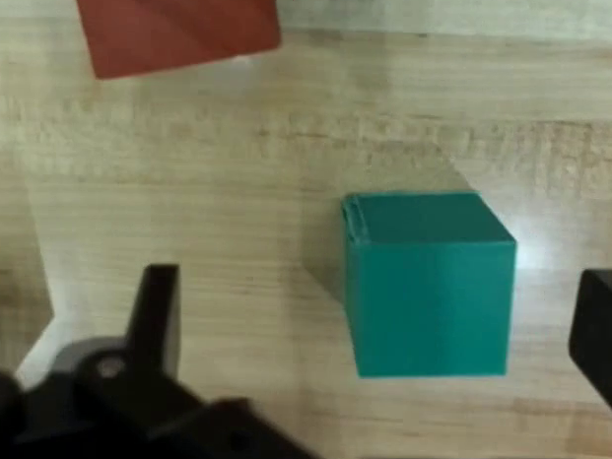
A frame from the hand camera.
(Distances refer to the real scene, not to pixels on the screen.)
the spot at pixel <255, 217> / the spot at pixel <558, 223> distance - 0.10 metres
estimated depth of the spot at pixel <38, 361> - 0.27 metres
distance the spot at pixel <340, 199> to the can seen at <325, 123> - not in view
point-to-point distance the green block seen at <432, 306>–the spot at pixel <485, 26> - 0.09 metres
